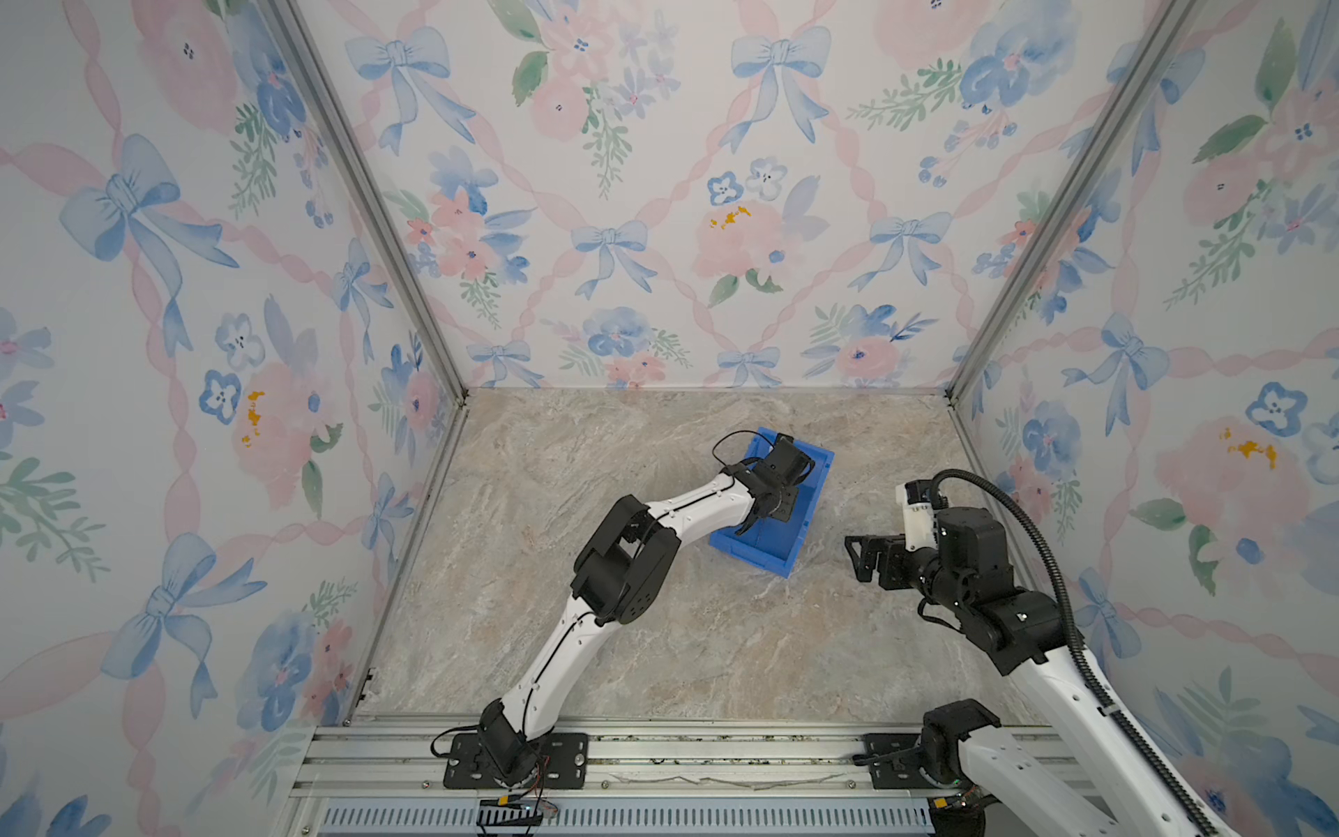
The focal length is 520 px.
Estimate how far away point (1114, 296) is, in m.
0.823
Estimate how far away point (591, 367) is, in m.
1.209
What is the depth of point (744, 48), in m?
0.752
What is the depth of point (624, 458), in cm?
110.5
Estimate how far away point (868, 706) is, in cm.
80.7
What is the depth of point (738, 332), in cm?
113.3
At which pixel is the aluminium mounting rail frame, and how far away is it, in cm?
(646, 777), 74.7 cm
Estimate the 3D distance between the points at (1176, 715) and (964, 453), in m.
0.541
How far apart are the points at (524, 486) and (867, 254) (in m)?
0.815
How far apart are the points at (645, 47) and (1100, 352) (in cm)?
84.8
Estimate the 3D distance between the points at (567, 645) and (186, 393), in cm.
49.3
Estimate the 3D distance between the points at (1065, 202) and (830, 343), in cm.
45.8
